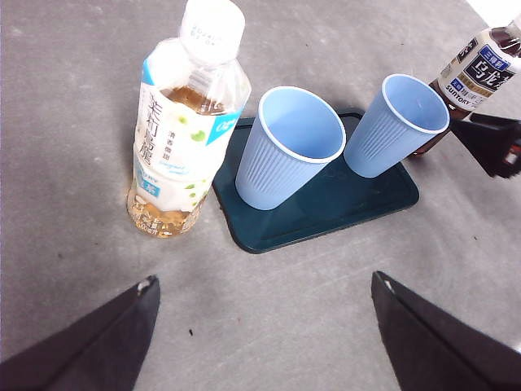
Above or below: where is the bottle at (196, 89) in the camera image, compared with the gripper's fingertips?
Above.
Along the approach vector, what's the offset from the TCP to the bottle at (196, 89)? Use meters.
0.106m.
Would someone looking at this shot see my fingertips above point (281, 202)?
No.
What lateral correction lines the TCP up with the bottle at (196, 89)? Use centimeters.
Left 3.9cm.
